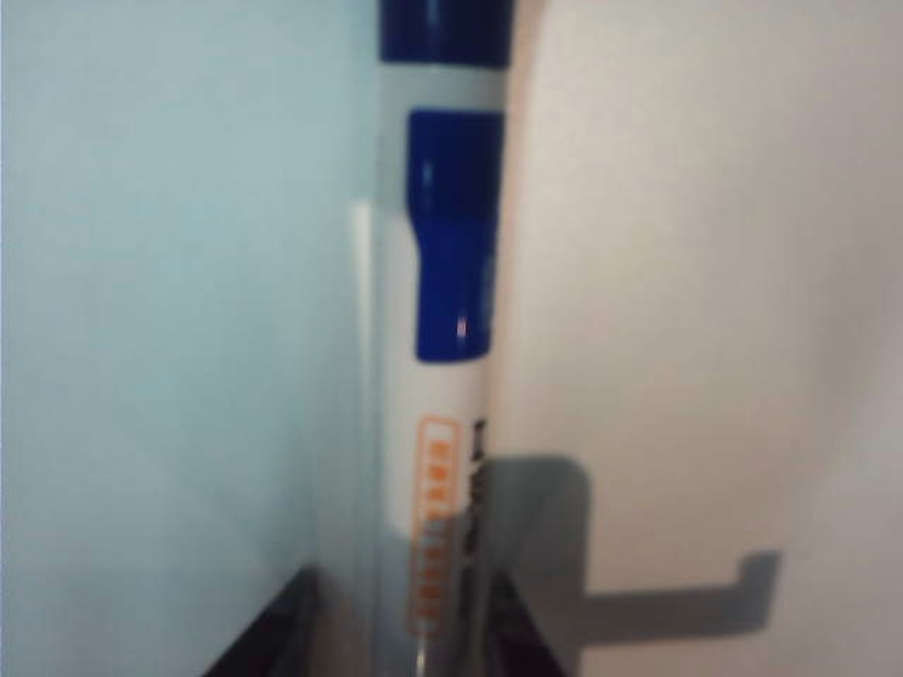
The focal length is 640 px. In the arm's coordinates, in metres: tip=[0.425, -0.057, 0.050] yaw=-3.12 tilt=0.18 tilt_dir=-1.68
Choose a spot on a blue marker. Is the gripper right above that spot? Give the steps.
Blue marker: at (445, 354)
Spot straight below the gripper: (400, 596)
Gap right in the picture: about 0.006 m
Gap up in the picture: about 0.039 m
Picture right, in the arm's axes = (cos(yaw), sin(yaw)) = (cos(-3.12), sin(-3.12)) = (-1.000, -0.022)
Picture up, in the arm's axes = (-sin(yaw), cos(yaw)) = (0.022, -1.000)
Move = gap right * picture right + gap up * picture up = 0.006 * (-1.000, -0.022) + 0.039 * (0.022, -1.000) = (-0.005, -0.039) m
Goal = tip + move = (0.425, -0.057) + (-0.005, -0.039) = (0.420, -0.096) m
Length of the move = sqrt((-0.005)^2 + (-0.039)^2) = 0.039 m
Lined up (within 0.02 m)? 0.039 >= 0.02, so no
